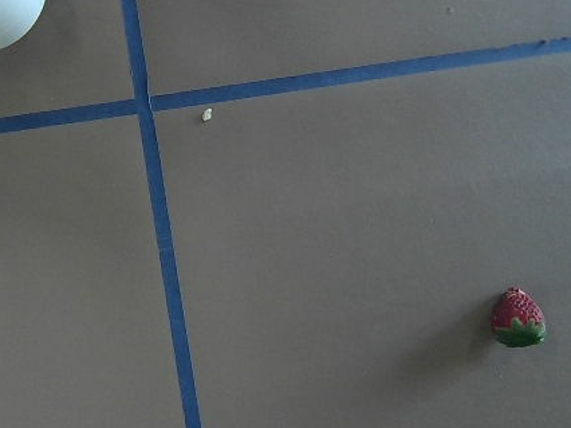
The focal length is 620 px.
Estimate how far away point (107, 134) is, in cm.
39.3
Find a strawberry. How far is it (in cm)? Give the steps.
Position in the image: (519, 317)
Endpoints: (518, 287), (518, 346)
Apparent span = 346 − 287 = 59 px
Physical span ≈ 3.7 cm
Depth = focal length × physical span ÷ apparent span = 620 × 3.7 ÷ 59 = 38.9 cm
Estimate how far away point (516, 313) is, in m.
0.380
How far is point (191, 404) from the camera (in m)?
0.396
